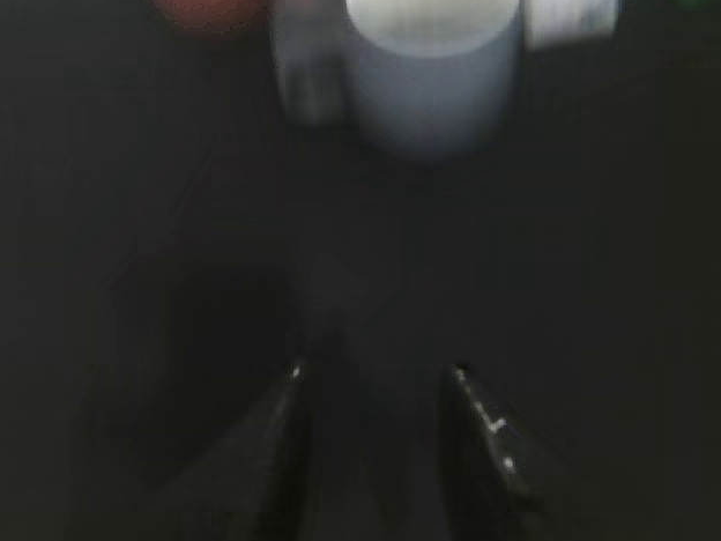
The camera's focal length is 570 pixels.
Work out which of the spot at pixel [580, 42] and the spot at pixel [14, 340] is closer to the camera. spot at pixel [14, 340]
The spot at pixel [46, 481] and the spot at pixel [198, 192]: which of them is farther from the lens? spot at pixel [198, 192]
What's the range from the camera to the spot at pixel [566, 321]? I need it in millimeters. 243
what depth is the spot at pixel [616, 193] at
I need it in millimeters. 262
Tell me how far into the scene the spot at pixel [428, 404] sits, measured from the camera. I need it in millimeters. 234
